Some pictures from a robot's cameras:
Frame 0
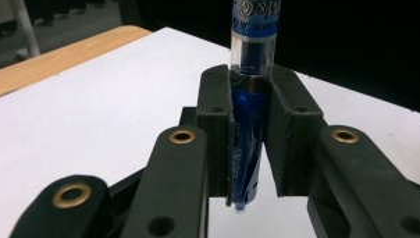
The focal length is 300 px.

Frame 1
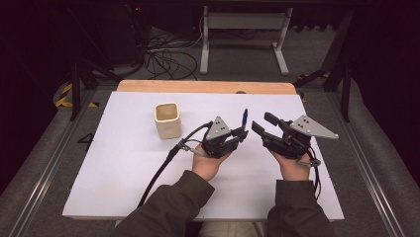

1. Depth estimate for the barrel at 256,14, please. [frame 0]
Its depth is about 8.8 cm.
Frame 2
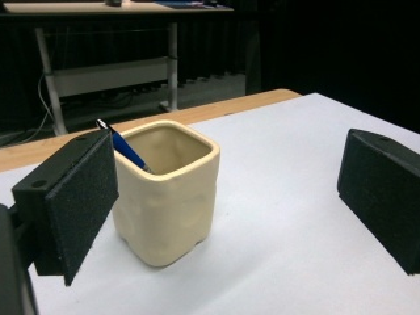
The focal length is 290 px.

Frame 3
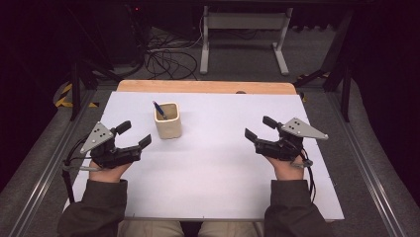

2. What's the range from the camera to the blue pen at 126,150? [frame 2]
Close to 22.3 cm.
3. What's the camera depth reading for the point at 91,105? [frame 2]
Approximately 217.3 cm.
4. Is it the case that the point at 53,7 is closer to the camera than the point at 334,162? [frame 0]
No.
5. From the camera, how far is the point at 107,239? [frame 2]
That's 29.0 cm.
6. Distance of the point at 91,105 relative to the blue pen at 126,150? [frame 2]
Looks like 216.0 cm.
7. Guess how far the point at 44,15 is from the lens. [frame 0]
About 210.3 cm from the camera.
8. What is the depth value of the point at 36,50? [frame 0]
166.2 cm from the camera.
